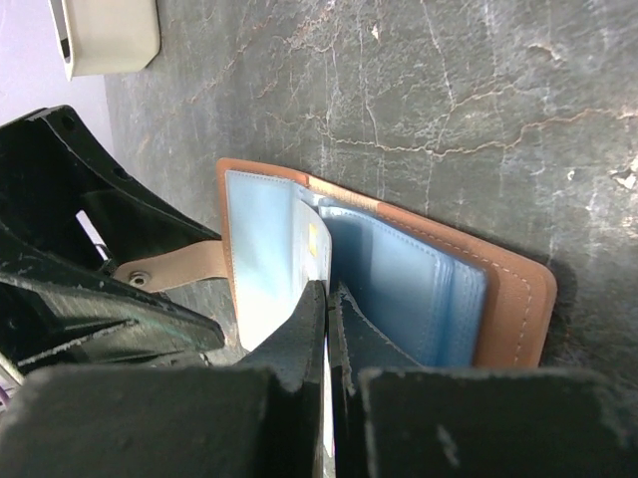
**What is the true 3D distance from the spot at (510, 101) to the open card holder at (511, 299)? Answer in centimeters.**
4.3 cm

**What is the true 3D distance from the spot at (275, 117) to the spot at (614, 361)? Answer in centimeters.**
14.8 cm

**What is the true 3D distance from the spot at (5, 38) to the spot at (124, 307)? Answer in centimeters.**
66.0 cm

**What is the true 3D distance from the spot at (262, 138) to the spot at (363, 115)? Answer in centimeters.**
7.6 cm

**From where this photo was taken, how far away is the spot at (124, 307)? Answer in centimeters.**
16.6 cm

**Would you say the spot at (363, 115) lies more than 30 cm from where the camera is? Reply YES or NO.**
NO

